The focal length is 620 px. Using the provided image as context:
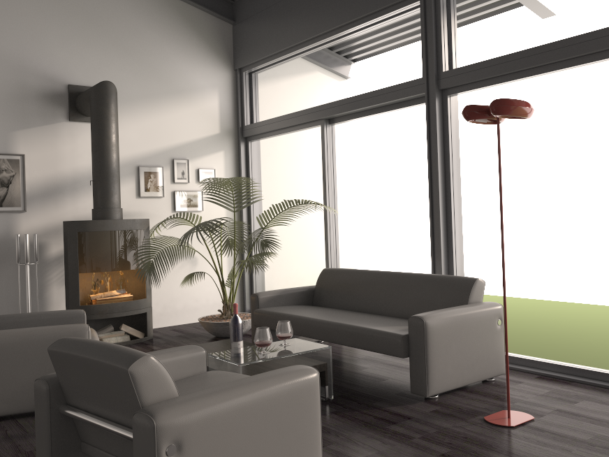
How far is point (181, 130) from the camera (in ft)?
24.0

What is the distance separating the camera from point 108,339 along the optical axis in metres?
6.10

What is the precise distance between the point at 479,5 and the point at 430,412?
4826mm

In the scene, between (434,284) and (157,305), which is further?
(157,305)

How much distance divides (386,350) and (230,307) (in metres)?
2.71

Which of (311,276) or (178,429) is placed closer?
(178,429)

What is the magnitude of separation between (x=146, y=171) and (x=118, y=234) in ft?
3.79

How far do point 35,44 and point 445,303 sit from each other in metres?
4.85

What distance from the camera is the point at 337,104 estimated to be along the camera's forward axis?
20.3 ft

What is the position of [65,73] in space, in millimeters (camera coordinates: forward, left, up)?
(6534, 2507, 1624)

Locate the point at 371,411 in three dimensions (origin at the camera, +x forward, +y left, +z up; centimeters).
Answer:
(376, -41, -110)

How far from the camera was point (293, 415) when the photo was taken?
254 cm

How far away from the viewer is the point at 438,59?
16.7 feet

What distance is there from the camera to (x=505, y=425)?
3382 mm

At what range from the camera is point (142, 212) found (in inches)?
276

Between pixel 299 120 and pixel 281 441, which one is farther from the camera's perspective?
pixel 299 120

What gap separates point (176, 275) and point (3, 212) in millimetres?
1964

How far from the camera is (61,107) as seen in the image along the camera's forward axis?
6510 mm

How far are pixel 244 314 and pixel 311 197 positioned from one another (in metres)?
2.36

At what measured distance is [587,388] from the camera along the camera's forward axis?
4.03 m

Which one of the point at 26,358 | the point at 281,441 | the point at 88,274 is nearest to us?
the point at 281,441

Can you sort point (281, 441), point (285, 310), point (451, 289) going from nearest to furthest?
point (281, 441), point (451, 289), point (285, 310)

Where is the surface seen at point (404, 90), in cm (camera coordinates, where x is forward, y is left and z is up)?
(544, -88, 122)
